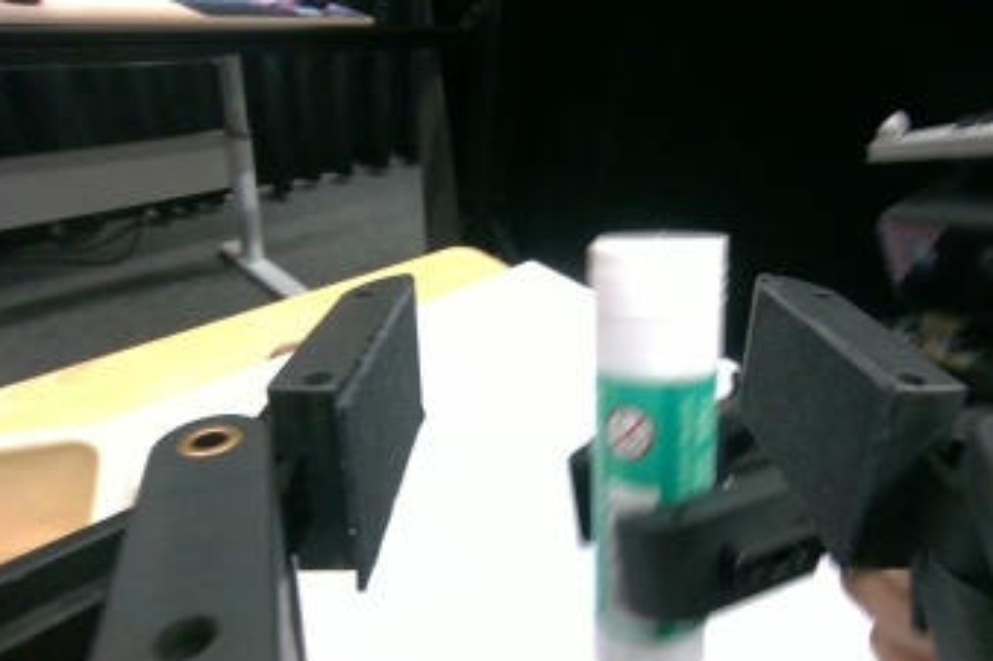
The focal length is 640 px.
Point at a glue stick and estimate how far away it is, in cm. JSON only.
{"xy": [656, 271], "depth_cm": 11.3}
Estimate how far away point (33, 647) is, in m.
0.06
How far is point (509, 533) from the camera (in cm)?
34.8
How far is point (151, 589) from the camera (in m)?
0.05
